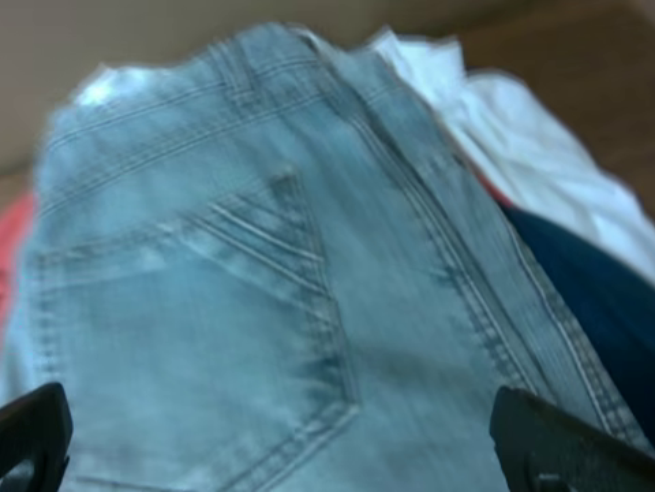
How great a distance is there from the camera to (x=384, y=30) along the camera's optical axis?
299 millimetres

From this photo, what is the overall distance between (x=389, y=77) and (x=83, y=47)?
16.4cm

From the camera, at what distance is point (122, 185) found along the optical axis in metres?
0.206

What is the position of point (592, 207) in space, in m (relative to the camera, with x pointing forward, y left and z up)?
(0.226, -0.129, 0.019)

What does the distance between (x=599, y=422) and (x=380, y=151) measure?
0.459ft

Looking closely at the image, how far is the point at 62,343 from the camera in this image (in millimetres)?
180

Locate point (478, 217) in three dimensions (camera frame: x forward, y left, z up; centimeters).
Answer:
(20.2, -6.6, 1.2)

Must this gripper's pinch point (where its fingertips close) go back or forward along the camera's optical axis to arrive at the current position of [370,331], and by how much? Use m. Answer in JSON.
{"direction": "forward", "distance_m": 0.085}

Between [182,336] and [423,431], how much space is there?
102mm

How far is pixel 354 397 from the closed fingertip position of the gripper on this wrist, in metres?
0.080

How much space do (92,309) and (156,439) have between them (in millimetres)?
63

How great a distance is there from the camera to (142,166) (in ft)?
0.683

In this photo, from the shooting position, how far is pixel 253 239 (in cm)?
19.4

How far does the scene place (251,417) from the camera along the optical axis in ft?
0.550

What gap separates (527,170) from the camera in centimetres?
23.6

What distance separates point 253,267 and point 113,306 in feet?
0.209

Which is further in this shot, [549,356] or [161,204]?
[161,204]

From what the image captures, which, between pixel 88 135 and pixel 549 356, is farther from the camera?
pixel 88 135

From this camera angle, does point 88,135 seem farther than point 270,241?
Yes

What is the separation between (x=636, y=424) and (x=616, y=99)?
0.649 feet

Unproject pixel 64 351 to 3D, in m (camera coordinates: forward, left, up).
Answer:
(0.178, 0.111, -0.045)

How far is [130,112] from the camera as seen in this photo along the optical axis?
0.727 feet

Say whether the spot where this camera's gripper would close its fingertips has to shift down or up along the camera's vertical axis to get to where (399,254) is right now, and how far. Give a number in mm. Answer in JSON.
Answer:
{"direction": "up", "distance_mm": 31}

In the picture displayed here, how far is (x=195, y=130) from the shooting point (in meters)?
0.214

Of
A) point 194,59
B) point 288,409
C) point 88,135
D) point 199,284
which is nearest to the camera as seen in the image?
point 288,409

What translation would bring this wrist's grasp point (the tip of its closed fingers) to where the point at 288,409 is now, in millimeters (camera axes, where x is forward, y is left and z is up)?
(74, 7, -28)

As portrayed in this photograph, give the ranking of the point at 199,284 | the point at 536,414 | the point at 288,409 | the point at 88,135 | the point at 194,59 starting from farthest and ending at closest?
the point at 194,59
the point at 88,135
the point at 199,284
the point at 288,409
the point at 536,414
